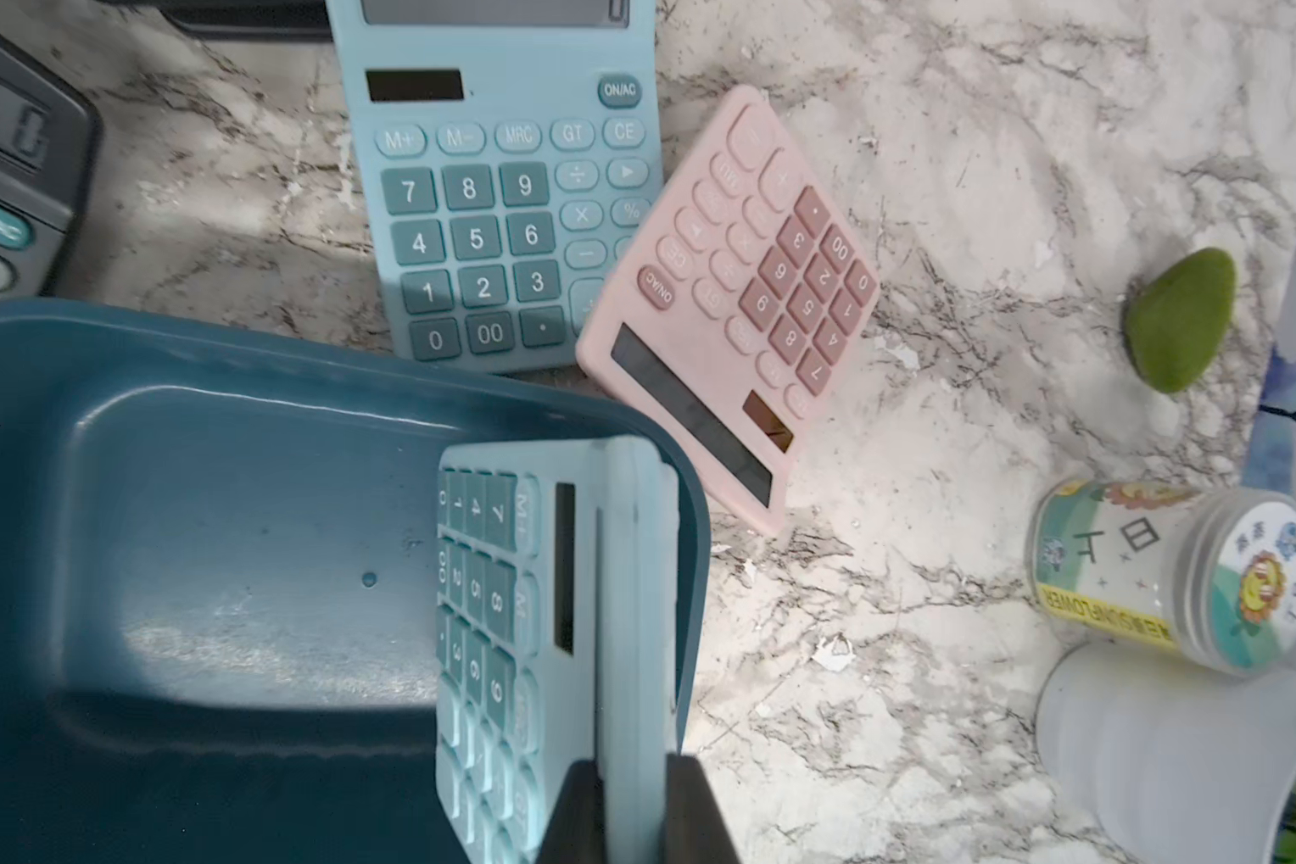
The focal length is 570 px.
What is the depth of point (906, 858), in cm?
33.2
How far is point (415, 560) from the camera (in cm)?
24.2
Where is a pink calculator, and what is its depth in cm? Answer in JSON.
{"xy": [736, 301], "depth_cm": 24.0}
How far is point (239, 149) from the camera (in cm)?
21.5
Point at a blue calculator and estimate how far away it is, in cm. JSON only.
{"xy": [499, 64], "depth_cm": 21.2}
